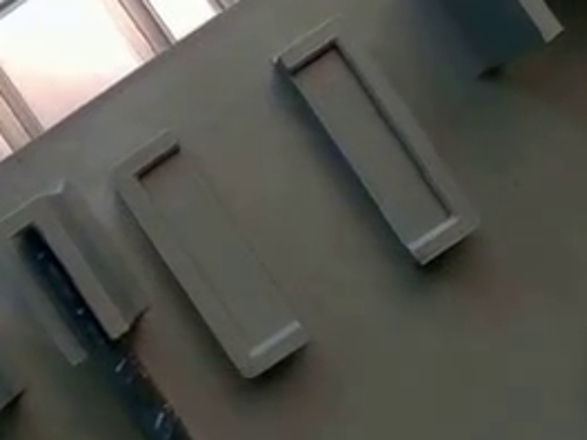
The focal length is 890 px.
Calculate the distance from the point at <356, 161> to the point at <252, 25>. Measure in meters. 0.041
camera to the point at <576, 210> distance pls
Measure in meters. 0.219
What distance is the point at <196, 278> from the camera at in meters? 0.201
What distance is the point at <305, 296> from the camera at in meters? 0.214
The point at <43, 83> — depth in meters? 0.212
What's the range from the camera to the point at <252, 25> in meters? 0.211
